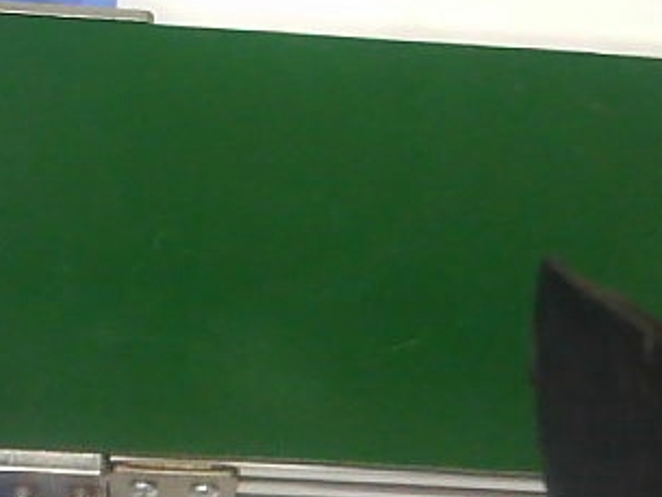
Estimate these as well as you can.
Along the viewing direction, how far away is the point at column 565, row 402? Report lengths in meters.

About 0.115 m from the camera.

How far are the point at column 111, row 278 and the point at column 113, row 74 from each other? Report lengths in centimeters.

Roughly 7.6 cm in a straight line.

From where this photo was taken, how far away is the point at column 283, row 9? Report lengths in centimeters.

Close to 46.1 cm.

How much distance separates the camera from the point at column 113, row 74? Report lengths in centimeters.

It's 34.4 cm away.

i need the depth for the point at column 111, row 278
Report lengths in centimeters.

30.7 cm from the camera.

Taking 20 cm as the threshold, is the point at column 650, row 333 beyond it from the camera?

no

